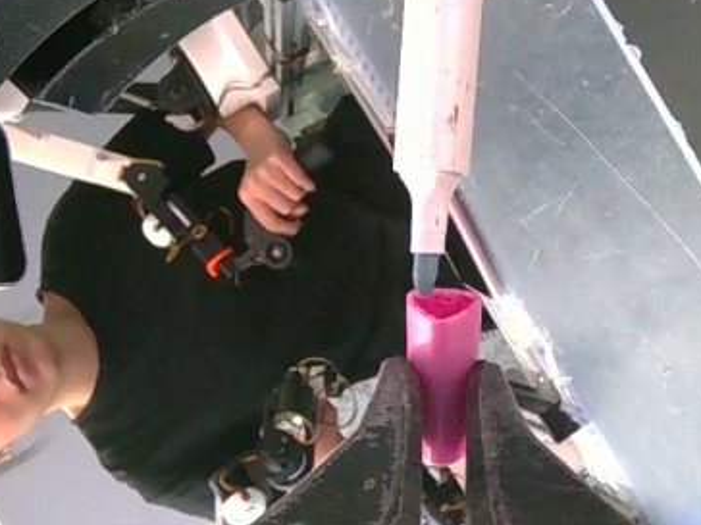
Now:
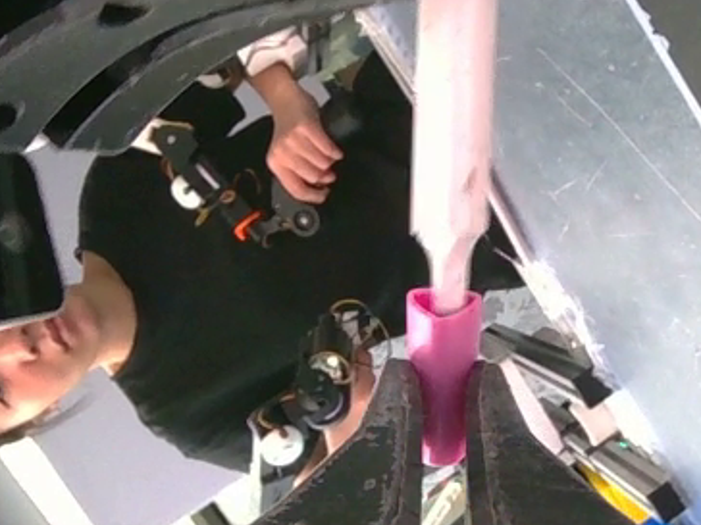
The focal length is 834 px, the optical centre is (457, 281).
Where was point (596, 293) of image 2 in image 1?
[565, 321]
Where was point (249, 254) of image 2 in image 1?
[221, 292]
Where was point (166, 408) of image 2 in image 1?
[129, 453]
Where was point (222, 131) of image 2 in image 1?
[194, 172]
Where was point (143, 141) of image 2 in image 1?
[114, 175]
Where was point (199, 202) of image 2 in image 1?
[169, 240]
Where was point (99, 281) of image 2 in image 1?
[60, 322]
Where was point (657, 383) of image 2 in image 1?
[625, 411]
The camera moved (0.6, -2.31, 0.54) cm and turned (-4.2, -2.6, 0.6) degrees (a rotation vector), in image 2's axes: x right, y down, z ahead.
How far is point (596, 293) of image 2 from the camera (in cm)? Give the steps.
Same point in image 1: (565, 321)
Lens distortion: small
Corrected for the turn = (565, 321) rotated by (4.2, 2.6, -0.6) degrees = (604, 259)
Parallax in y = 259 - 293 = -34 px
Pixels from centre = 259 - 281 = -22 px
Depth = (focal length · move down - pixels from centre · move ahead) / parallax = (834 · (-2.31) - (-22) · 0.54) / (-34) = (-1926.54 - (-11.88)) / (-34) = -1914.66 / (-34) = 56.3 cm
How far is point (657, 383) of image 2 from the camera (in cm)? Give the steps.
Same point in image 1: (625, 411)
Lens distortion: small
Corrected for the turn = (625, 411) rotated by (4.2, 2.6, -0.6) degrees = (664, 348)
Parallax in y = 348 - 383 = -35 px
Pixels from centre = 348 - 281 = 67 px
Depth = (focal length · move down - pixels from centre · move ahead) / parallax = (834 · (-2.31) - 67 · 0.54) / (-35) = (-1926.54 - 36.18) / (-35) = -1962.72 / (-35) = 56.1 cm
